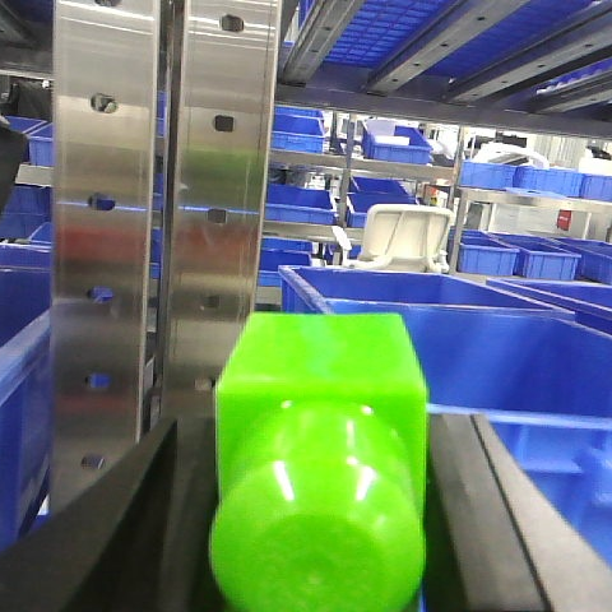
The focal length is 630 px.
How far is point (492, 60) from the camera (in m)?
0.959
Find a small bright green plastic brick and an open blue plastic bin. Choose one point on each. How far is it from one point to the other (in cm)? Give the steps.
Small bright green plastic brick: pixel (320, 434), depth ≈ 8.8 cm
Open blue plastic bin: pixel (582, 370), depth ≈ 71.7 cm
Offset across the image ≈ 31.6 cm
Depth offset = 71.7 − 8.8 = 62.9 cm
Distance = √(offset across the image² + depth offset²) = √(31.6² + 62.9²) = 70.4 cm
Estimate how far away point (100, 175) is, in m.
0.299
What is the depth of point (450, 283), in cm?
111.8
